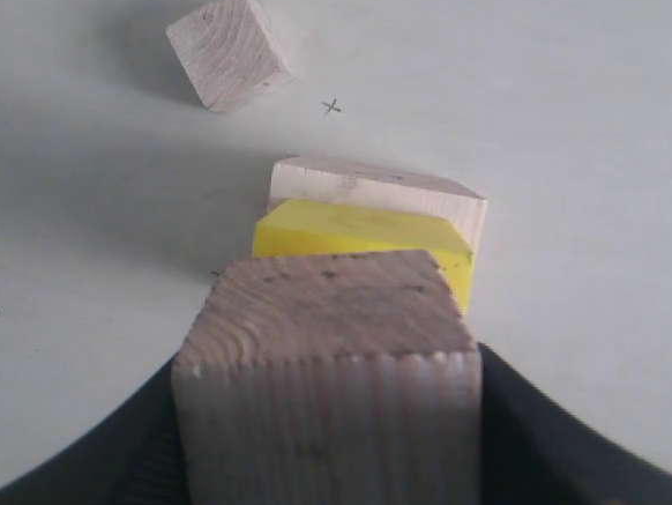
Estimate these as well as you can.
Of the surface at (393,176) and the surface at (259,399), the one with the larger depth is the surface at (393,176).
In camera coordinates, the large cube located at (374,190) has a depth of 0.211 m.
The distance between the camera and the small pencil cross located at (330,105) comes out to 0.284 m.
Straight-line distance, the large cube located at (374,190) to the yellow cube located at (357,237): 0.058 m.
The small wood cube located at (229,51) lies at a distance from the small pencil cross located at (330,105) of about 0.061 m.
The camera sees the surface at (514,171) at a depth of 0.284 m.
